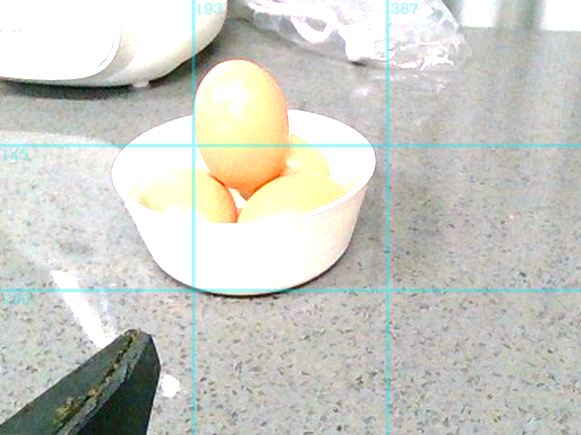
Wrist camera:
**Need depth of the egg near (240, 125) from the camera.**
10.8 inches

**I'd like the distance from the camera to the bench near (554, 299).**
10.8 inches

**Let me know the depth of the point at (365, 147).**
11.9 inches

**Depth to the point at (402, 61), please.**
21.6 inches

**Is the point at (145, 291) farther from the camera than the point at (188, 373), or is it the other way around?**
the point at (145, 291)

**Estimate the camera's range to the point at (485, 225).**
12.9 inches

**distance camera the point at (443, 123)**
17.5 inches

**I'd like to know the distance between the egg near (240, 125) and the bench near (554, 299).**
6.3 inches

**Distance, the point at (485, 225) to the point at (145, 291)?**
6.9 inches

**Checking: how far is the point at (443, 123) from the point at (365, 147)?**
6.5 inches

